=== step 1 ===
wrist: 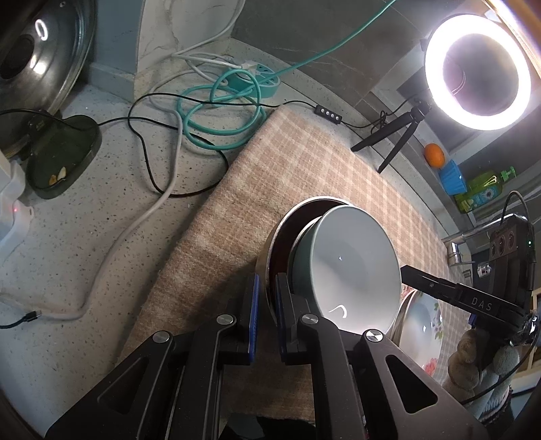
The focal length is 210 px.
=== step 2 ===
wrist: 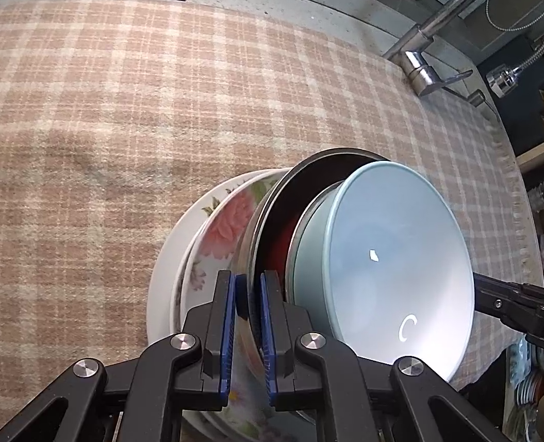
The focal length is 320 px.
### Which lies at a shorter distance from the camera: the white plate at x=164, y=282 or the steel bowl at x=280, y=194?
The steel bowl

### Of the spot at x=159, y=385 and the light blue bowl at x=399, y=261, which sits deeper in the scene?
The light blue bowl at x=399, y=261

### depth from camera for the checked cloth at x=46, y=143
About 6.9in

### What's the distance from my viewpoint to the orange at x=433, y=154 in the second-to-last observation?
About 16.3in

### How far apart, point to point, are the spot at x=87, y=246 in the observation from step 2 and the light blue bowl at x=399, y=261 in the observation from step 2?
About 7.3in

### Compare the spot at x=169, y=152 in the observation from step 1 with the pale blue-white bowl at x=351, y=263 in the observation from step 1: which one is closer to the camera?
The pale blue-white bowl at x=351, y=263 in the observation from step 1

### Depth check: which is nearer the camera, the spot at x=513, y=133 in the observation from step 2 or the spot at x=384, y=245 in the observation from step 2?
The spot at x=384, y=245 in the observation from step 2

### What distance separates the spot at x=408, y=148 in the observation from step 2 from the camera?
About 13.7in

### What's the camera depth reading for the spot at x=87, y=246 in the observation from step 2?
About 7.0in

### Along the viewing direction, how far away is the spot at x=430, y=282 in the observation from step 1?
About 5.7in

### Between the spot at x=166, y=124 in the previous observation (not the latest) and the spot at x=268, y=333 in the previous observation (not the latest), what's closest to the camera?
The spot at x=268, y=333 in the previous observation (not the latest)

